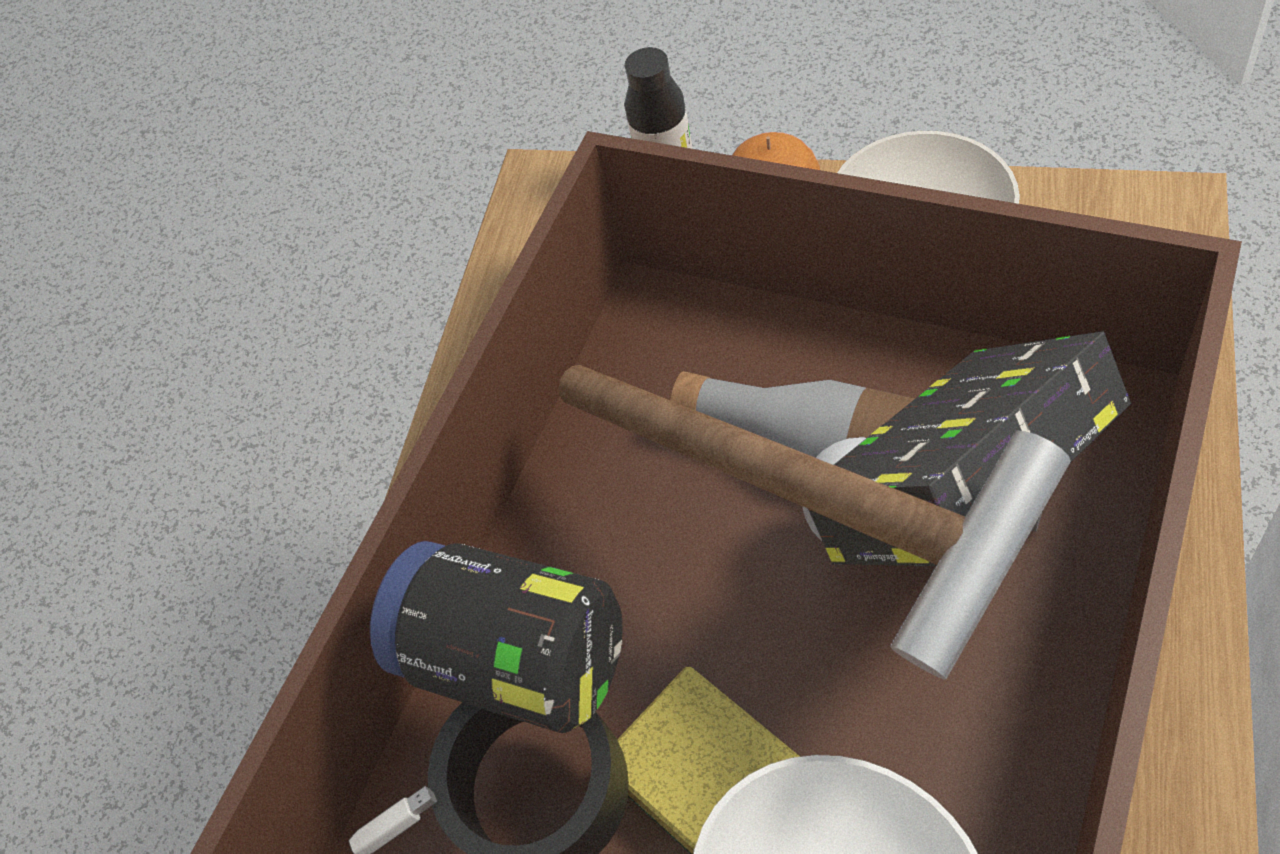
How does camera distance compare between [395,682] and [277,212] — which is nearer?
[395,682]

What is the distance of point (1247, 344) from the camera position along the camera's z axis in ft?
5.253

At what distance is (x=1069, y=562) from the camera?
0.746 meters

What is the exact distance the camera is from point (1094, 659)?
71.2cm

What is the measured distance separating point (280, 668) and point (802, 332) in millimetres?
958

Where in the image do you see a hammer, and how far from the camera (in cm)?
[864,504], 59.0 cm

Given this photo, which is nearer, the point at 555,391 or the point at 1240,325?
the point at 555,391

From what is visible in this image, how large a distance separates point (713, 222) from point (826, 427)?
0.579 ft

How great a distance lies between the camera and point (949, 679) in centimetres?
71.9

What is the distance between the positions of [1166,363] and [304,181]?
5.079 feet

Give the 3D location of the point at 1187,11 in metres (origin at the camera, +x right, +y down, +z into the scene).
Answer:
(0.802, -0.608, 1.878)

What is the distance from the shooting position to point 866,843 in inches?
23.82

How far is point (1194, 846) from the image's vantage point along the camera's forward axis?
654 mm

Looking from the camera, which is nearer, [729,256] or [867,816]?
[867,816]

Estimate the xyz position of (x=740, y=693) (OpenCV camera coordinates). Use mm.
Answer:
(58, 152, 734)

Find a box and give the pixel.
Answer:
(977,429)

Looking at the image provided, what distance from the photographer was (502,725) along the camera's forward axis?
0.702 metres

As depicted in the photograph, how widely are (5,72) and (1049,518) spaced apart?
7.223 feet

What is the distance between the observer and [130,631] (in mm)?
1629
